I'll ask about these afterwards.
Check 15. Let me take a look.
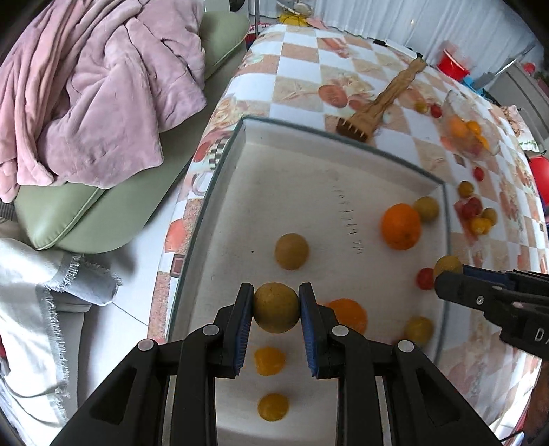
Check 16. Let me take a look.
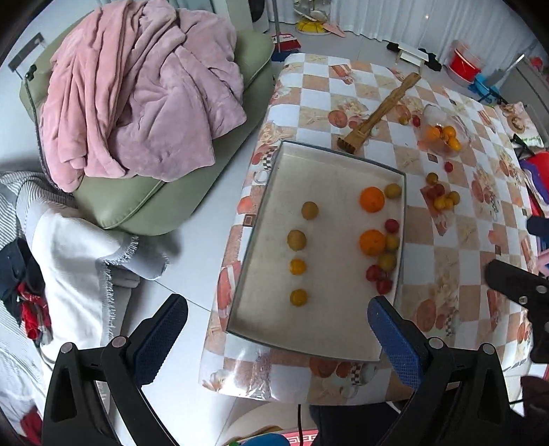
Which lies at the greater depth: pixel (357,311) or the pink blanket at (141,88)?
the pink blanket at (141,88)
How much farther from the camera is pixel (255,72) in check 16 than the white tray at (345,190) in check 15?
51.0 centimetres
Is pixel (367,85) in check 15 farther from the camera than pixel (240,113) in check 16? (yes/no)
no
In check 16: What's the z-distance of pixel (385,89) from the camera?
41.8 centimetres
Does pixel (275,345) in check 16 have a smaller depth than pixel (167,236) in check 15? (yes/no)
no
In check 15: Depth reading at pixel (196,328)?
14.1 centimetres
